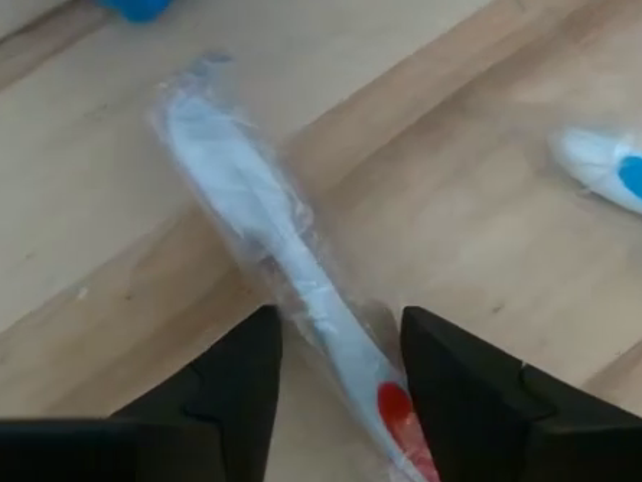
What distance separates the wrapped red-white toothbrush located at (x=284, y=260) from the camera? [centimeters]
10.1 centimeters
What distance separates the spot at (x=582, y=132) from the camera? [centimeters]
11.5 centimeters
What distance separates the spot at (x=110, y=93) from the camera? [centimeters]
9.8 centimeters
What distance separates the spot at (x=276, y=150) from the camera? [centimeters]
10.4 centimeters
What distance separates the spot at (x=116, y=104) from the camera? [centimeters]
9.8 centimeters
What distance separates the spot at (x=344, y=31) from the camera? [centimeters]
10.5 centimeters
